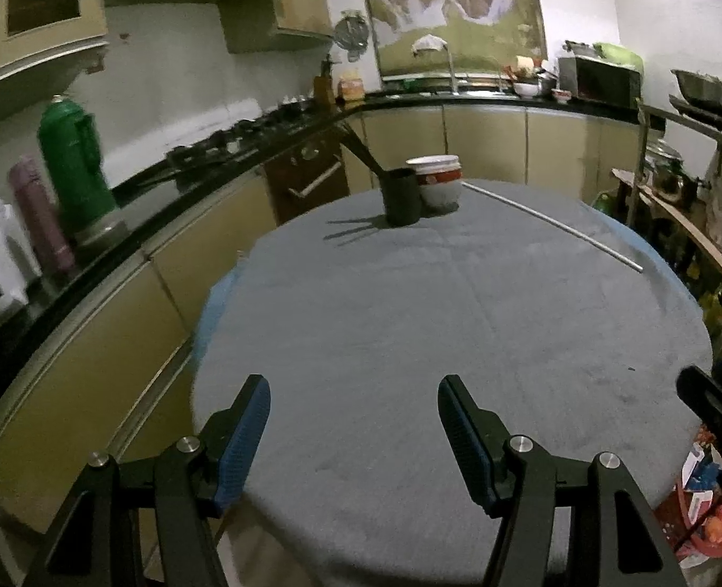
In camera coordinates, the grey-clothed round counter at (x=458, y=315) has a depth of 0.415 metres.
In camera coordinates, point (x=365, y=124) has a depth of 1.548 metres.
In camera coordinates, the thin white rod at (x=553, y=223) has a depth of 0.573 metres.
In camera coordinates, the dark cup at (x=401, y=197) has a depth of 0.615 metres.
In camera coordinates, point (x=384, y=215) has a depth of 0.695 metres.
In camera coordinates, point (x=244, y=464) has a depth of 0.082 metres.
